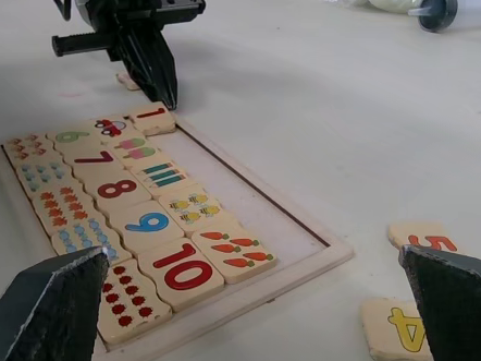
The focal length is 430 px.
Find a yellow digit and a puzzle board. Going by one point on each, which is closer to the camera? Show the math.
Yellow digit: pixel (411, 328), depth ≈ 16.8 cm
Puzzle board: pixel (220, 214), depth ≈ 22.3 cm
Depths: 16.8 < 22.3
Closer: yellow digit
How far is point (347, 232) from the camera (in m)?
0.219
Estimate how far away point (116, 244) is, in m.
0.202
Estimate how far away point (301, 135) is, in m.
0.303
